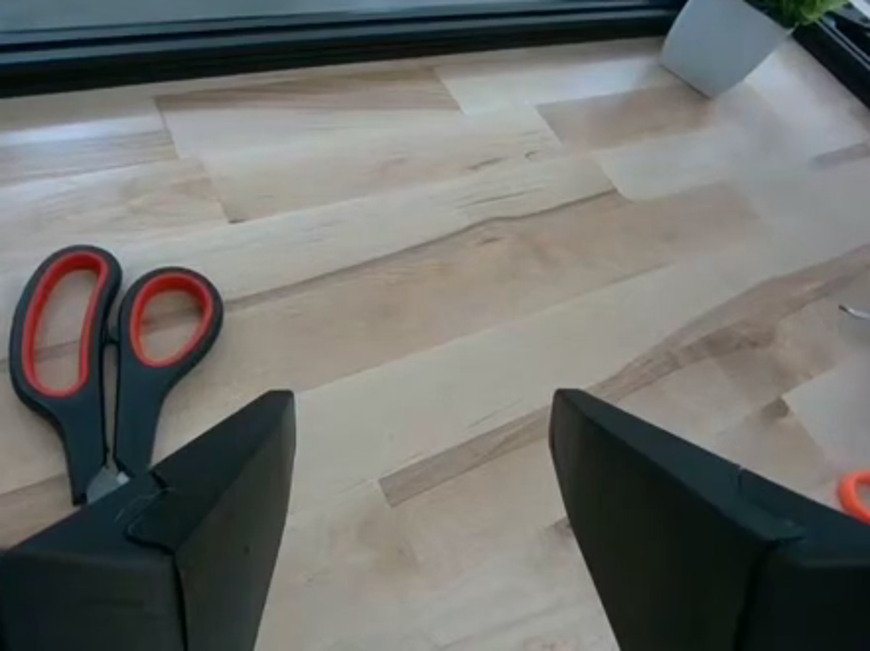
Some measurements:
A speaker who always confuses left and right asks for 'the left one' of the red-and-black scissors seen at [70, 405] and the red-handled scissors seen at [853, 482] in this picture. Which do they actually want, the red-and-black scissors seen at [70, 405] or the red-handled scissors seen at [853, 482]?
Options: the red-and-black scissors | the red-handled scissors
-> the red-handled scissors
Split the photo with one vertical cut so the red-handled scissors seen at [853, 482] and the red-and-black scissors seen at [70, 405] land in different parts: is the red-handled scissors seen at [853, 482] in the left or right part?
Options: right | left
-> right
